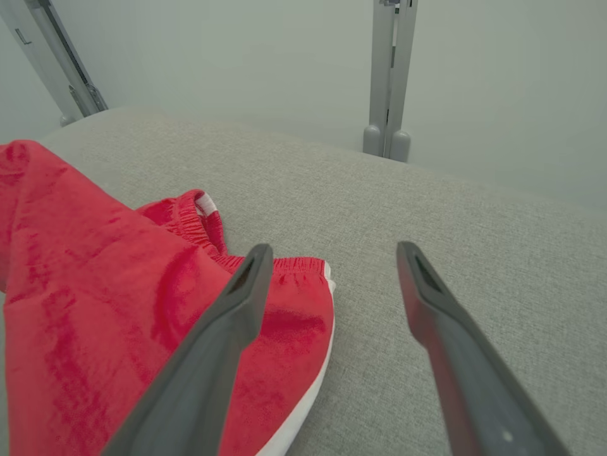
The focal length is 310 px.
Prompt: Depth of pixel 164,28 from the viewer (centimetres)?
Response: around 81.3 centimetres

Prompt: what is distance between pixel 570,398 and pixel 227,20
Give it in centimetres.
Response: around 85.2 centimetres

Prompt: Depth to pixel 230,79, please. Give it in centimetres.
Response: around 81.9 centimetres

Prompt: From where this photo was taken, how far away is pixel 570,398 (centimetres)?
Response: around 17.9 centimetres

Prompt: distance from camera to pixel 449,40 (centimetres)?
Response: around 52.2 centimetres

